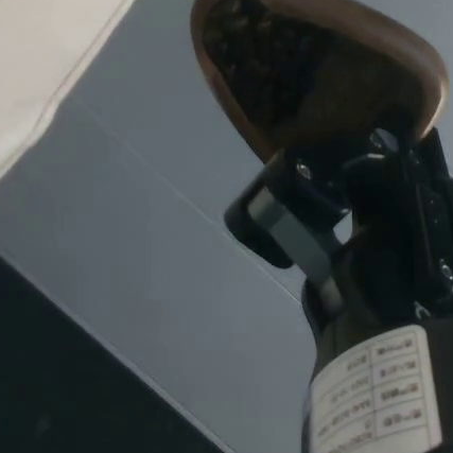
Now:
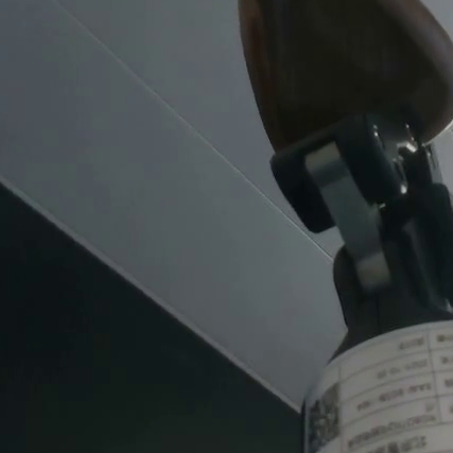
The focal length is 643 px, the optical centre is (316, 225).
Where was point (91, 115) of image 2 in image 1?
[189, 279]
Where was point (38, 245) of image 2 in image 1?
[134, 410]
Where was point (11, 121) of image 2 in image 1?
[116, 286]
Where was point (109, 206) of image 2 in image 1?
[205, 370]
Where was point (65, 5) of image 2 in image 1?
[168, 178]
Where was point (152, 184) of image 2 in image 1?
[246, 348]
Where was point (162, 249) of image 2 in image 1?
[257, 418]
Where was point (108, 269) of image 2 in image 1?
[203, 437]
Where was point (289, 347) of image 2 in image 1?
out of view
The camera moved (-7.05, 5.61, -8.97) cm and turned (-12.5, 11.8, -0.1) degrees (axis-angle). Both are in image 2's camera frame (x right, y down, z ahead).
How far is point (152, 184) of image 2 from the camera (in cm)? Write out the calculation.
Same point in image 1: (246, 348)
Lens distortion: small
Corrected for the turn = (246, 348) rotated by (12.5, -11.8, 0.1) degrees = (109, 208)
Shift in x = 109 - 152 = -43 px
Pixels from centre = 109 - 316 = -207 px
Depth = (focal length × move right - pixels from centre × move ahead) / shift = (643 × (-7.05) - (-207) × (-8.97)) / (-43) = (-4533.15 - 1856.79) / (-43) = -6389.94 / (-43) = 148.6 cm
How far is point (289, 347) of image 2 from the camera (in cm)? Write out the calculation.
Same point in image 1: out of view, so can't triangulate
Depth by eye ≈ 177.2 cm
